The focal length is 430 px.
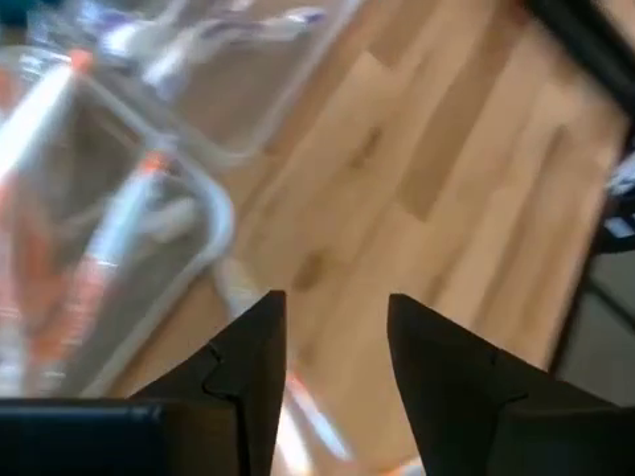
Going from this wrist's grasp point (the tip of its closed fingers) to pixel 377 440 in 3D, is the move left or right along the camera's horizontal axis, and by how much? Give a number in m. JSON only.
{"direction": "right", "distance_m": 0.042}

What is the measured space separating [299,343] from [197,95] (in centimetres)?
19.5

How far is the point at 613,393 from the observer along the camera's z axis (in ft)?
5.730

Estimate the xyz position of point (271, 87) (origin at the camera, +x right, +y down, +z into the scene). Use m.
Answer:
(-0.036, -0.118, 0.335)

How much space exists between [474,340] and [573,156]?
49.4cm

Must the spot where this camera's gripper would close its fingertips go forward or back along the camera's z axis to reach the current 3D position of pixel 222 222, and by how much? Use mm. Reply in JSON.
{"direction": "forward", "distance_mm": 120}

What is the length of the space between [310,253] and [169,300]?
4.91 inches

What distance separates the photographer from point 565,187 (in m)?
0.473

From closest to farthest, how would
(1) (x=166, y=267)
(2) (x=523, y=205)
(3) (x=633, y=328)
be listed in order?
(1) (x=166, y=267) → (2) (x=523, y=205) → (3) (x=633, y=328)

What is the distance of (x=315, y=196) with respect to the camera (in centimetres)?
34.1

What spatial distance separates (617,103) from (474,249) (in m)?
0.305

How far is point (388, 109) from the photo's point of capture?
385mm

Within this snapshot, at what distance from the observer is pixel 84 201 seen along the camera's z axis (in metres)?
0.237

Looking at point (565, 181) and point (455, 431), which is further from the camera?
point (565, 181)

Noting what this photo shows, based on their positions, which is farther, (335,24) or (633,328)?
(633,328)

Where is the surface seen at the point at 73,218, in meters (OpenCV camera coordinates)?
(-0.137, -0.011, 0.233)

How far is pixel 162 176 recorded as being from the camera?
8.65 inches

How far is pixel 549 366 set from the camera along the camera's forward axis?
16.56 inches

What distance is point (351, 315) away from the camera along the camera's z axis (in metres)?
0.338

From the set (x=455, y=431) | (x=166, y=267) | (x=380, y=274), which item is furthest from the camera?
(x=380, y=274)

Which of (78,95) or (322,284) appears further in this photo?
(322,284)

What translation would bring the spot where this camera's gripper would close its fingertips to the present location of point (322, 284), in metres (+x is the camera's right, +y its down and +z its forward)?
(-0.001, 0.016, 0.221)

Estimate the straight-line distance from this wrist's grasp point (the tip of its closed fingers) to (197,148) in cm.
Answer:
17.3

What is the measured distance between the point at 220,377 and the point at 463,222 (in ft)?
1.224

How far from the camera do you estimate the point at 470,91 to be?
1.421 ft

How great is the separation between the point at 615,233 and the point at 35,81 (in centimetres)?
77.6

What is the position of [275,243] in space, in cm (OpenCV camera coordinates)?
(-3.1, 0.4, 32.0)
